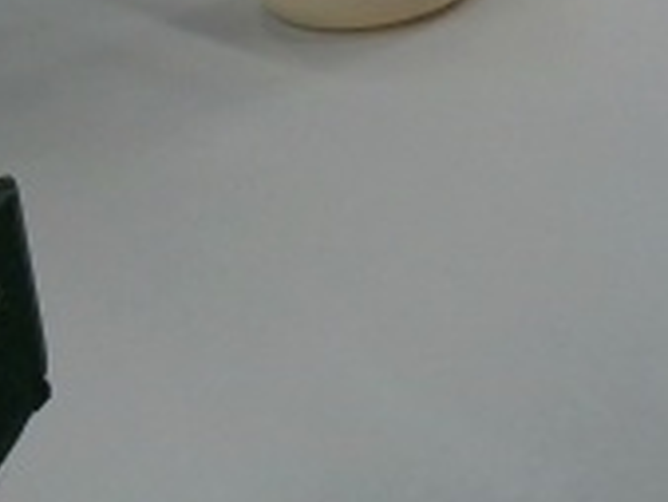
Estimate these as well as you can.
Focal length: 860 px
In this image, the depth of the surface at (160, 77) is roughly 0.340 m.
Of the surface at (543, 385) and the surface at (171, 266), the one farther from the camera is the surface at (171, 266).
The distance from the camera to the surface at (666, 484) is 0.157 m.
Along the camera's viewing axis, the surface at (270, 231) is 0.244 m out.
The depth of the surface at (160, 88) is 0.331 m.
The surface at (81, 144) has a depth from the camera of 0.304 m.
